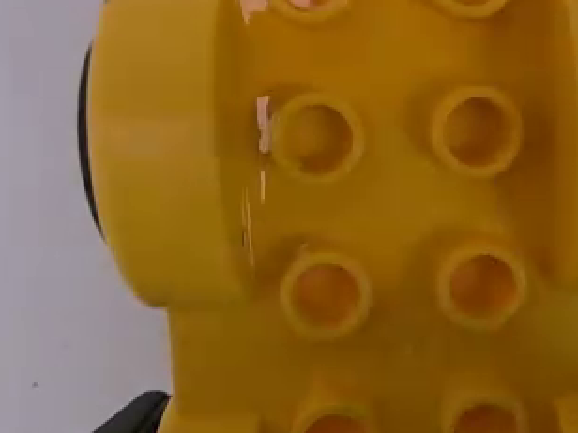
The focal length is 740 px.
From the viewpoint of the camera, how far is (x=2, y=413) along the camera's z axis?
0.513ft

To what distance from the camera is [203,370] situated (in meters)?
0.08

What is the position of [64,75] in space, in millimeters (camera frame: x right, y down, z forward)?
(-38, -24, 132)

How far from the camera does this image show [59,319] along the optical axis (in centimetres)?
14.6

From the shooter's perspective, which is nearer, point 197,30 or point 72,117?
point 197,30

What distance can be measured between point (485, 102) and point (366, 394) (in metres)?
0.03

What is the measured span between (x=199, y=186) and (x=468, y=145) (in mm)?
26

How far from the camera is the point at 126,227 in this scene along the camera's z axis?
0.221 ft

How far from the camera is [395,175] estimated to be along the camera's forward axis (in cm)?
7.3

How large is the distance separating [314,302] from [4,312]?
3.65 inches

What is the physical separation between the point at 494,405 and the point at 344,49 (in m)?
0.04

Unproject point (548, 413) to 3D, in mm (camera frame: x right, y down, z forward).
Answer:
(28, 21, 76)

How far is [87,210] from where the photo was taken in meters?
0.14

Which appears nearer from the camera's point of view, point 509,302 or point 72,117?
point 509,302

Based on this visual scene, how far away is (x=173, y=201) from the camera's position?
0.07 metres

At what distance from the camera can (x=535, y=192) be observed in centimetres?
7.2

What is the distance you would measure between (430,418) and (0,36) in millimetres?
100

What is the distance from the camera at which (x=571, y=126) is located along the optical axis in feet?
0.21

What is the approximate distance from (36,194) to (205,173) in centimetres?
8.5

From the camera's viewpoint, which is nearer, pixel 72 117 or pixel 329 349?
pixel 329 349

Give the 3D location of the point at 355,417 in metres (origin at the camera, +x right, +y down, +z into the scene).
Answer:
(0.007, 0.020, 0.075)
